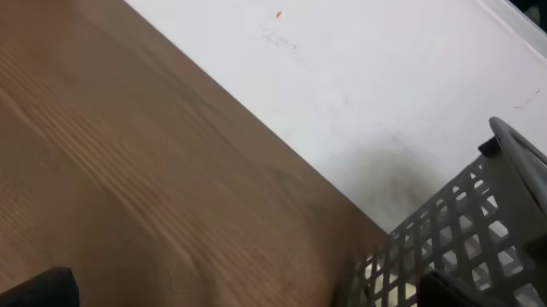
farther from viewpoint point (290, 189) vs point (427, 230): point (290, 189)
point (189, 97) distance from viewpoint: 0.573 m
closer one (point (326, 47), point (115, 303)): point (115, 303)
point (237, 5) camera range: 0.601 m
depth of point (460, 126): 0.574 m
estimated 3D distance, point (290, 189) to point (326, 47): 0.238 m
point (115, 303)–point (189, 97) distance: 0.358 m
